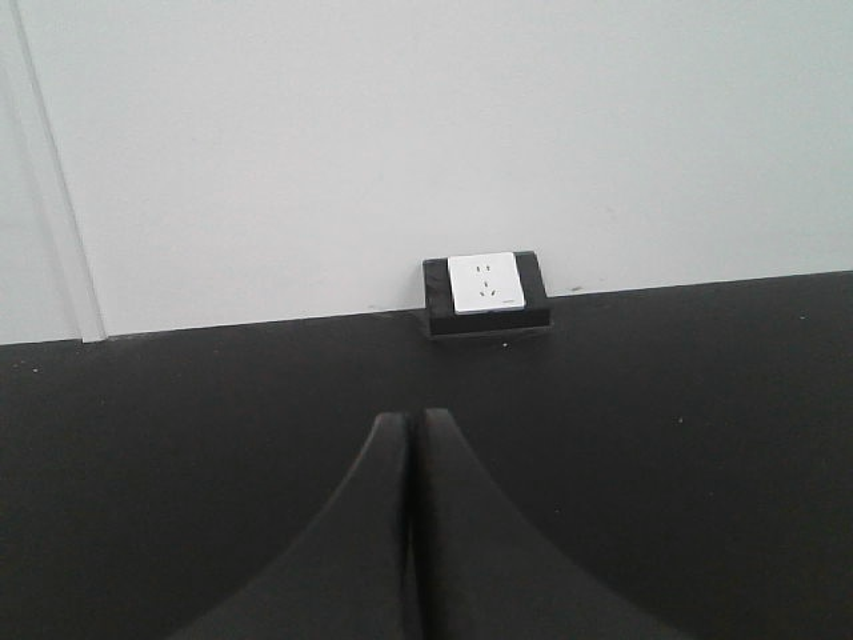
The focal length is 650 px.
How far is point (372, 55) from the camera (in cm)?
74.2
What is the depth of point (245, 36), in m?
0.725
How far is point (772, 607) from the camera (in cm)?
39.9
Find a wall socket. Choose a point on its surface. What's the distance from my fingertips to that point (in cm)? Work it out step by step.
Where the fingertips would meet: at (413, 453), depth ≈ 12.0 cm
Wall socket: at (484, 279), depth ≈ 80.9 cm
Ahead = object depth - fingertip depth = 80.9 - 12.0 = 68.9 cm
Right of the fingertips ≈ 8.9 cm
Down from the fingertips ≈ -4.3 cm
Total distance = sqrt(ahead^2 + right^2 + down^2) = sqrt(68.9^2 + 8.9^2 + (-4.3)^2) = 69.6 cm
